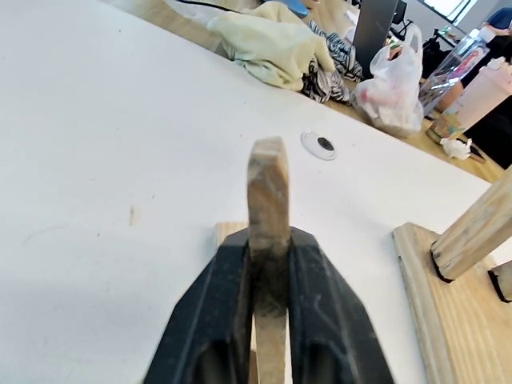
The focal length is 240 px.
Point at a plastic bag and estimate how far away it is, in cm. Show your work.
Location: (386, 98)
Endpoints: (364, 81), (418, 80)
Apparent size = sqrt((418 - 364)^2 + (81 - 80)^2) = 54 px
Actual size: about 10.5 cm
Distance from the camera = focal length * actual size / apparent size = 240 * 10.5 / 54 = 46.7 cm
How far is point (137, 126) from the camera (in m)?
0.241
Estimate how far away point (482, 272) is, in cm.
27.1
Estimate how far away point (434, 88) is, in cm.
61.6
